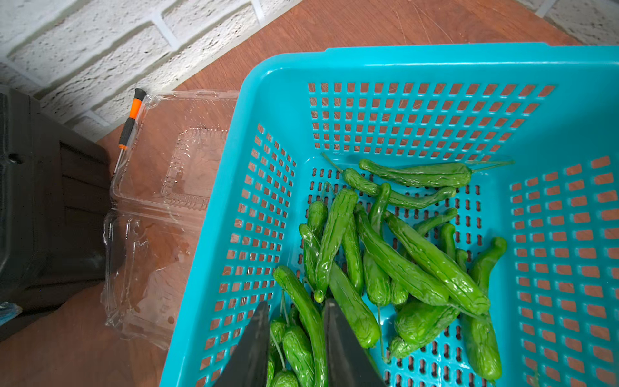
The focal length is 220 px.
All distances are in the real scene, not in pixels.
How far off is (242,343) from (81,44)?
40.4 cm

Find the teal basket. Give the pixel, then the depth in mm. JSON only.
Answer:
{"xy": [401, 56], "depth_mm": 145}

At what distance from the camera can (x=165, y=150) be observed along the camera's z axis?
0.288m

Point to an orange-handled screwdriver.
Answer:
(132, 120)

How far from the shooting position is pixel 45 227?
19.9 cm

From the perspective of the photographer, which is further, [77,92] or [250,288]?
[77,92]

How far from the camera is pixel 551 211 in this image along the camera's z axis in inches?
6.05

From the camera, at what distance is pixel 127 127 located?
0.324 m

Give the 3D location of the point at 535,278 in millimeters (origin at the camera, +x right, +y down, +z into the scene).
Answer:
(170, 58, 158)

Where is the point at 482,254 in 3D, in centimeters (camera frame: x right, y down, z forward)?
(15.0, 4.9, 18.0)

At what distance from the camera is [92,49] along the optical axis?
28.8 centimetres

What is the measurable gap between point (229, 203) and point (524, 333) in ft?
0.759

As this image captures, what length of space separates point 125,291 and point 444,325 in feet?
1.089

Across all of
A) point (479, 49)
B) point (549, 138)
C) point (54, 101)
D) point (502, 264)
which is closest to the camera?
point (479, 49)

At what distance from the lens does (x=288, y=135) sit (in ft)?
0.704

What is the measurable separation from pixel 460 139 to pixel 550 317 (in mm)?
130

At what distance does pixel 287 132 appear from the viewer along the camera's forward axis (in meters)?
0.211

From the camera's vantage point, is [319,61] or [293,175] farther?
[293,175]

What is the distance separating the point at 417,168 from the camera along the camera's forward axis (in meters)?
0.211
